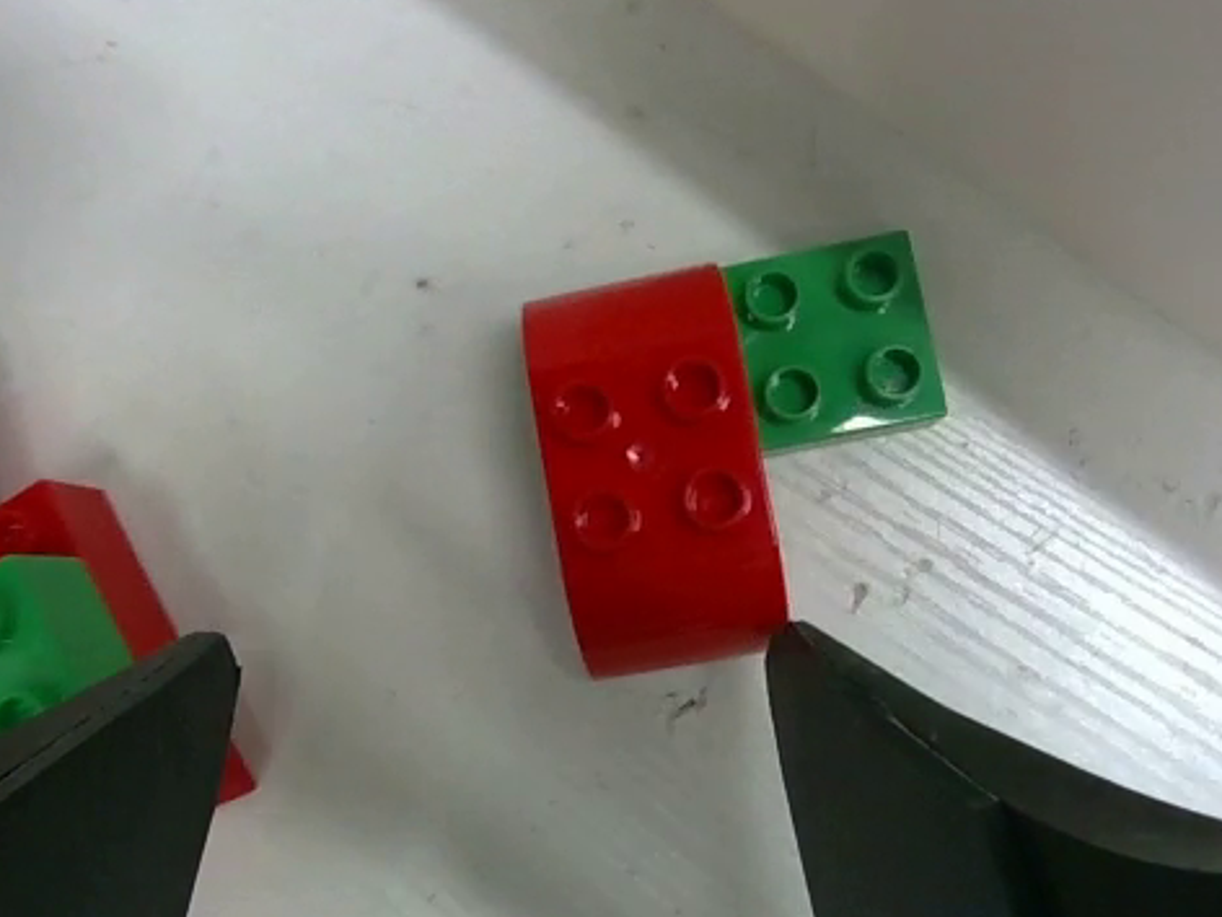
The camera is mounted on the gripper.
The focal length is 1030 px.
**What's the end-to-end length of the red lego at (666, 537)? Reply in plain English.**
At full length, the red lego at (666, 537) measures close to 5.8 cm.

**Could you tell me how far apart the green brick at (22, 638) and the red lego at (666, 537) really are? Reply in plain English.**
The distance of the green brick at (22, 638) from the red lego at (666, 537) is about 9.5 cm.

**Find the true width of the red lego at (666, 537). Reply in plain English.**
Measured across, the red lego at (666, 537) comes to 3.1 cm.

